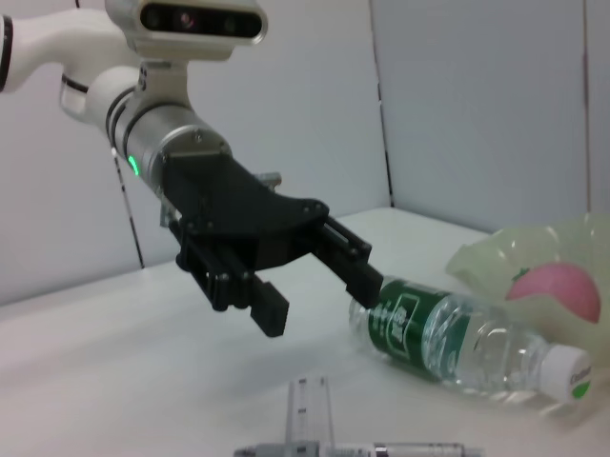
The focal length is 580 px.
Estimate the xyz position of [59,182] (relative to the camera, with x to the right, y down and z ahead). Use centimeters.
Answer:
(-32.3, -6.1, 74.6)

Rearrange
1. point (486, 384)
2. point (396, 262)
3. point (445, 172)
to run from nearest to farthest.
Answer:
point (486, 384) → point (396, 262) → point (445, 172)

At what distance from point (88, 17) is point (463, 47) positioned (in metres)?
0.434

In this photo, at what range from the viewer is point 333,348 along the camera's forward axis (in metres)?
0.493

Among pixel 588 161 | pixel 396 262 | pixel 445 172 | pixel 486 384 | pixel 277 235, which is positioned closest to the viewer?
pixel 277 235

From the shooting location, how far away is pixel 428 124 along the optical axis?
0.799 metres

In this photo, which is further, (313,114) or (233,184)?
(313,114)

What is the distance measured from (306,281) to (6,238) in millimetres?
386

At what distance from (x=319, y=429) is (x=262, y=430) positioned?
4.0cm

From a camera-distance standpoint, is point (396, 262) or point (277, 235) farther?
point (396, 262)

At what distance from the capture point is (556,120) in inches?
23.05

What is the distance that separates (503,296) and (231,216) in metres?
0.269

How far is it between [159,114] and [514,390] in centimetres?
28.4

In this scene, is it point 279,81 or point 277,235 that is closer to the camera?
point 277,235

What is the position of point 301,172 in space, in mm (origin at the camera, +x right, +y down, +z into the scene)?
(-15, -87, 876)

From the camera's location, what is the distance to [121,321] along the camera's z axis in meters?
0.627

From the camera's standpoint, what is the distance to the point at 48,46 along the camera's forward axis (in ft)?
1.397

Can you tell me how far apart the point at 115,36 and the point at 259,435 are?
308 millimetres

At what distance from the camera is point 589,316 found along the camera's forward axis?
0.411m

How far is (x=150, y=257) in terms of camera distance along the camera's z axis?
0.818 meters

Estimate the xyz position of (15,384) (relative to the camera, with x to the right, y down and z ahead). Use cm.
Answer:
(-26.4, 13.8, 51.9)

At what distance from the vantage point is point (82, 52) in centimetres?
43.3

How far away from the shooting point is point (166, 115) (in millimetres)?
363
